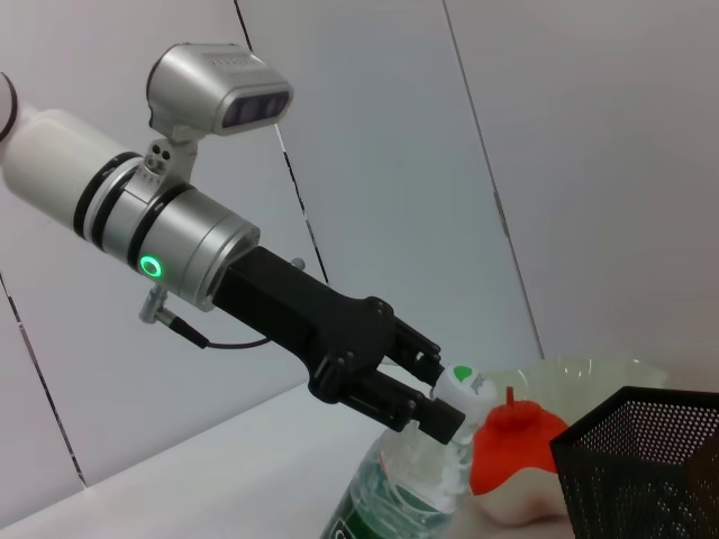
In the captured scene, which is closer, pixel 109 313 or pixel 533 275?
pixel 533 275

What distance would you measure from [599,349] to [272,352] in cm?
49.9

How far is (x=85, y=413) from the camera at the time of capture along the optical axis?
85.8 centimetres

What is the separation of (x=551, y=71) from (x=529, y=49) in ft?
0.09

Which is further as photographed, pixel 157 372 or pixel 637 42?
pixel 157 372

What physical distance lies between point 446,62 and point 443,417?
412 mm

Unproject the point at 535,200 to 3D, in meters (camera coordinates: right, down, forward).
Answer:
(0.154, -0.065, 0.625)

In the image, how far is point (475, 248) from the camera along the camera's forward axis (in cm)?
71.6

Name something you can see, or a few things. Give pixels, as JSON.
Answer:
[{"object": "bottle", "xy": [388, 505]}]

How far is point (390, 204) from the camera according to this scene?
32.19 inches

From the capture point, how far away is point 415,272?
32.43 inches

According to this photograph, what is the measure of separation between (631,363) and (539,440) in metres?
0.14

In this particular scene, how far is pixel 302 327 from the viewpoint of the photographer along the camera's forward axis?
1.207ft

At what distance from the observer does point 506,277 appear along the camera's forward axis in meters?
0.69

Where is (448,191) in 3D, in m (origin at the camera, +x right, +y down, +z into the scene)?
(0.087, -0.085, 0.720)

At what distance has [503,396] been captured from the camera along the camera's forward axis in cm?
61.3

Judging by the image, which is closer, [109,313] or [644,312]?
[644,312]

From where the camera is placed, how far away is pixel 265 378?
0.97 metres
